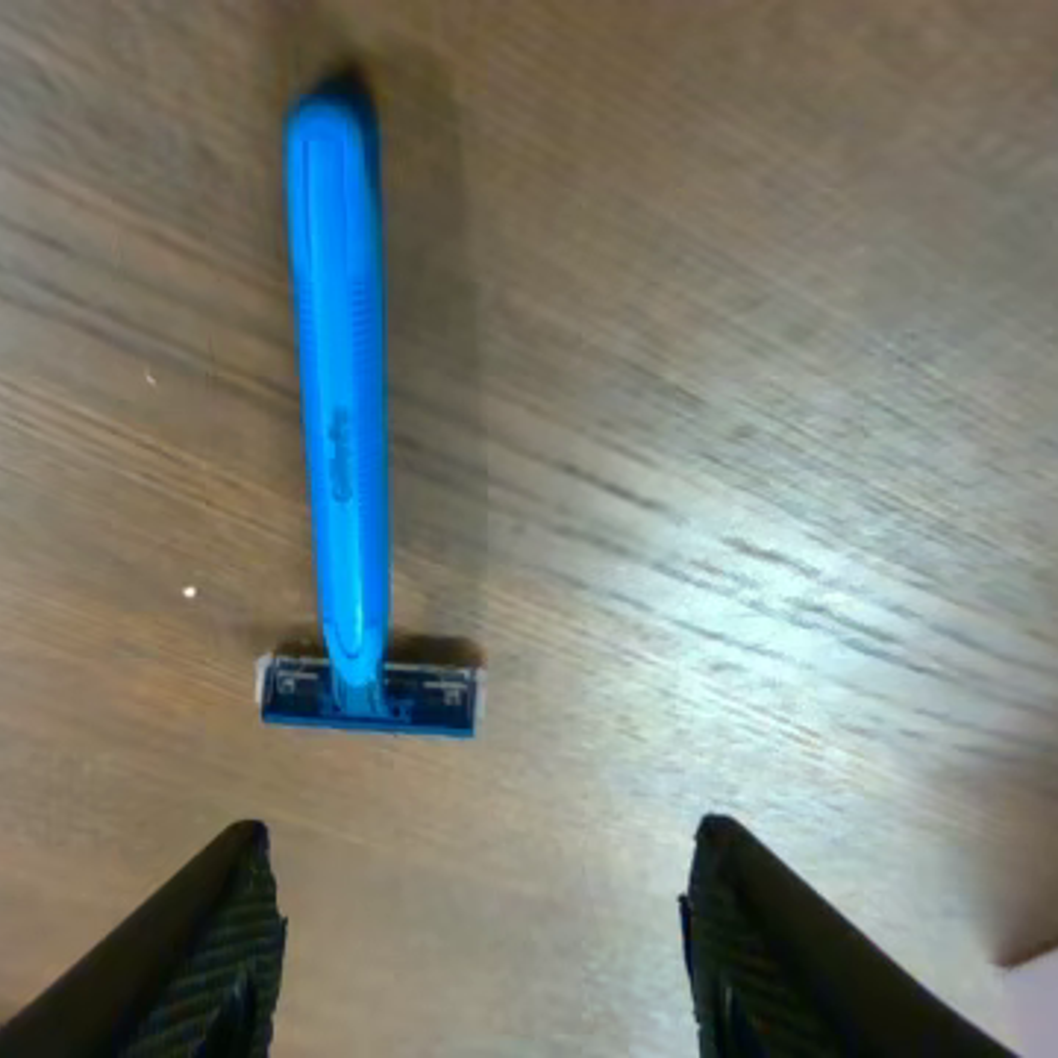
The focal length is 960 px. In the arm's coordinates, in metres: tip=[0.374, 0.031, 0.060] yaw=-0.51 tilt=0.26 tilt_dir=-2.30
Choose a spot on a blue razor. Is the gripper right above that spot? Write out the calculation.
Blue razor: at (333, 412)
Going straight down, the gripper lands at: (514, 458)
Gap right in the image ≈ -0.025 m
Gap up in the image ≈ 0.014 m
Image right, in the arm's axes = (cos(yaw), sin(yaw)) = (cos(-0.51), sin(-0.51)) = (0.873, -0.488)
Image up, in the arm's axes = (-sin(yaw), cos(yaw)) = (0.488, 0.873)
Move = gap right * image right + gap up * image up = -0.025 * (0.873, -0.488) + 0.014 * (0.488, 0.873) = (-0.015, 0.024) m
New position = tip + move = (0.374, 0.031) + (-0.015, 0.024) = (0.359, 0.055) m
Length of the move = sqrt((-0.015)^2 + 0.024^2) = 0.028 m
Lined up (within 0.02 m)? 0.028 >= 0.02, so no
